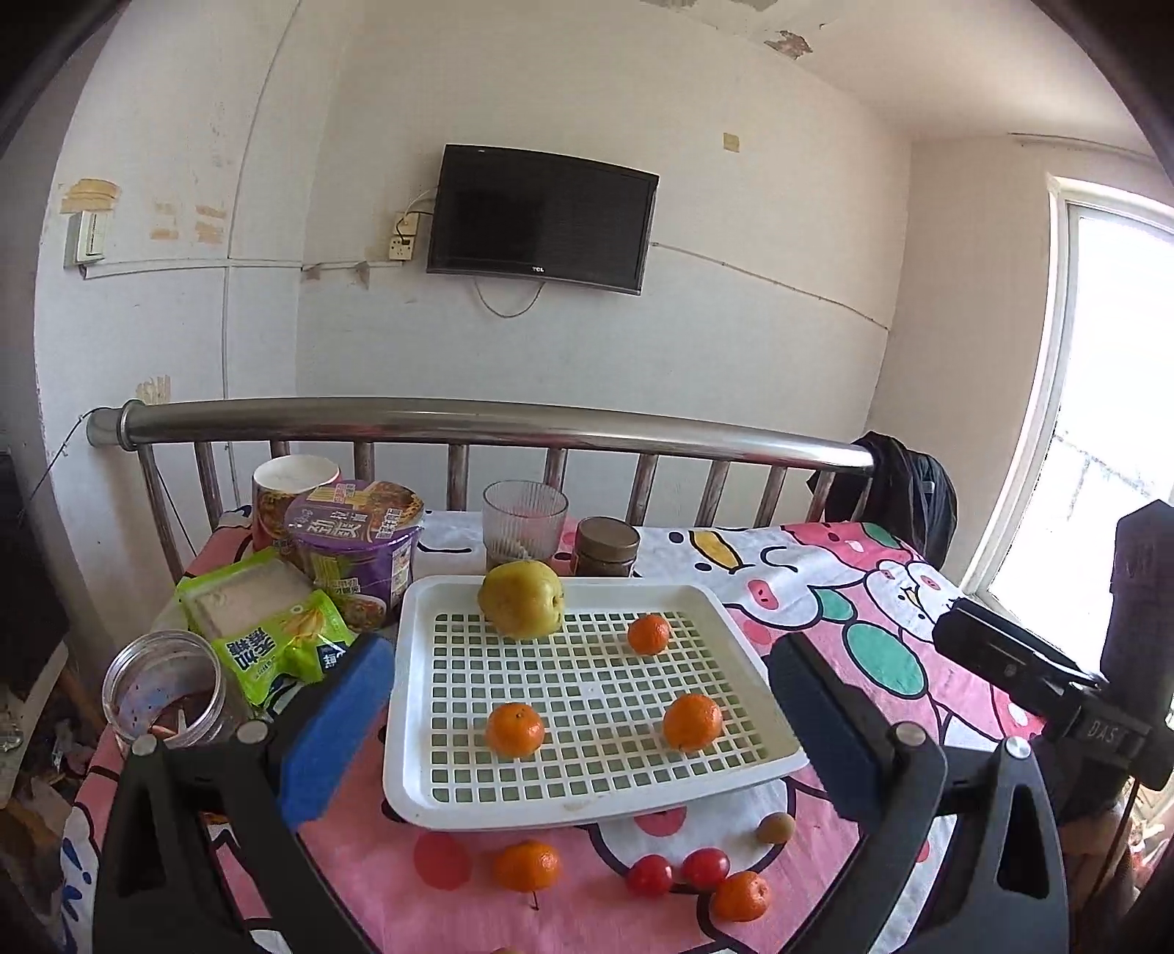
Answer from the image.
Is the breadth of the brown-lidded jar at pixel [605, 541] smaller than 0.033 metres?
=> no
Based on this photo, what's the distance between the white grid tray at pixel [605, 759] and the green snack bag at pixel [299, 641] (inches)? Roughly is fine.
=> 10 inches
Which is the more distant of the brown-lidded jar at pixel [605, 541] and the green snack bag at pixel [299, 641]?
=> the brown-lidded jar
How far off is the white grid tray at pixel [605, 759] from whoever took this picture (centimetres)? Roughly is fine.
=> 29 centimetres
